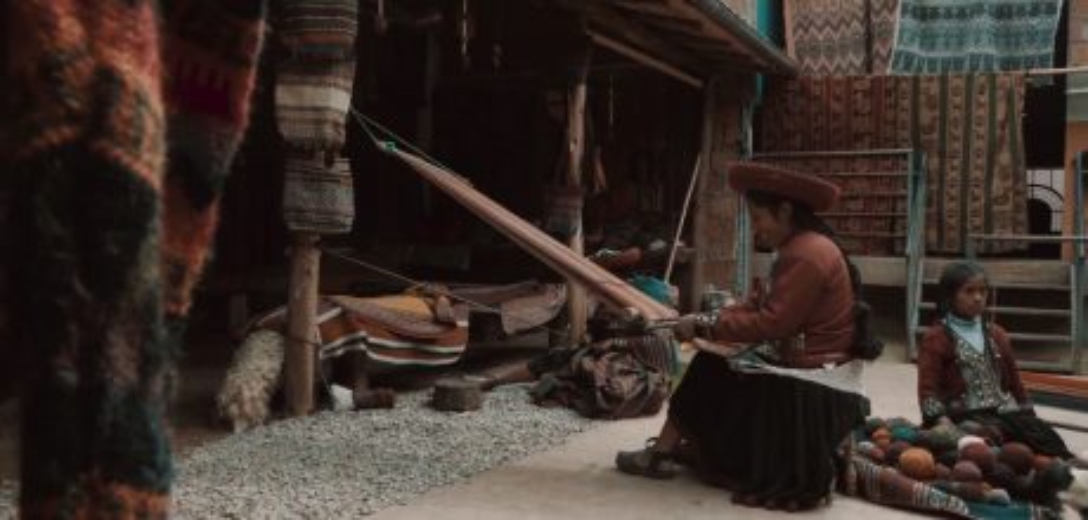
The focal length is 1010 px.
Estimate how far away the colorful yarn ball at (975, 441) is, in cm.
402.7
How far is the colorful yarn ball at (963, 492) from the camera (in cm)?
378.2
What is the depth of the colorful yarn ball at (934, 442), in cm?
411.7
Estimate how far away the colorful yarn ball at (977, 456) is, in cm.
391.2
